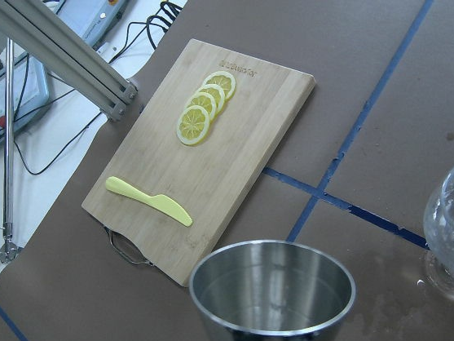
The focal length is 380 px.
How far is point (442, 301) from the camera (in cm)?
38.3
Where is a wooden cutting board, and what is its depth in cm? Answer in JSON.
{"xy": [209, 175], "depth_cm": 52.6}
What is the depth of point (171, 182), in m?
0.548
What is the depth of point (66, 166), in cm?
83.4
